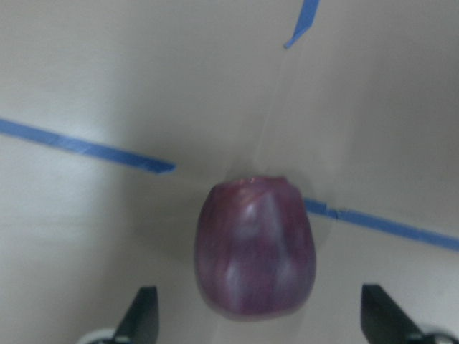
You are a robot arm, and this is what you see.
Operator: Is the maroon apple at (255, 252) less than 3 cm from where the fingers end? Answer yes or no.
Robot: yes
